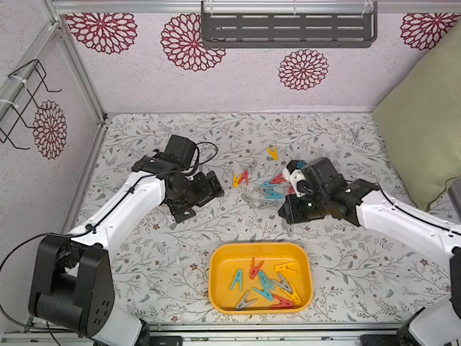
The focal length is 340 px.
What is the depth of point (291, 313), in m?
0.813
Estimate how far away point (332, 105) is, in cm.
128.1
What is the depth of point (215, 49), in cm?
108.6
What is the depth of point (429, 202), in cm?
97.5
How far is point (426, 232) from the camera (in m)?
0.505
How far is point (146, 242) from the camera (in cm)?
92.8
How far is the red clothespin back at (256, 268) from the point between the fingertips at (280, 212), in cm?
15.8
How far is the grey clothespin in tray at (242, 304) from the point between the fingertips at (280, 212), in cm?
23.9
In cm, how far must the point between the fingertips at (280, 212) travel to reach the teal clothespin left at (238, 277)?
19.3
